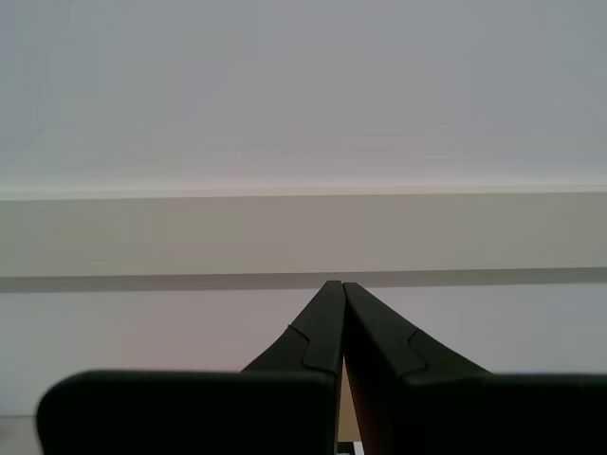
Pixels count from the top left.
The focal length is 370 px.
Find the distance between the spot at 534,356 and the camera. approximately 0.528 m
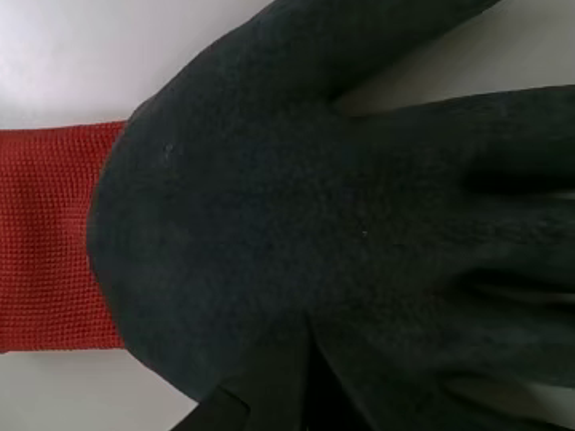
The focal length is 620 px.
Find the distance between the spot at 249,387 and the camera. approximately 0.073 m
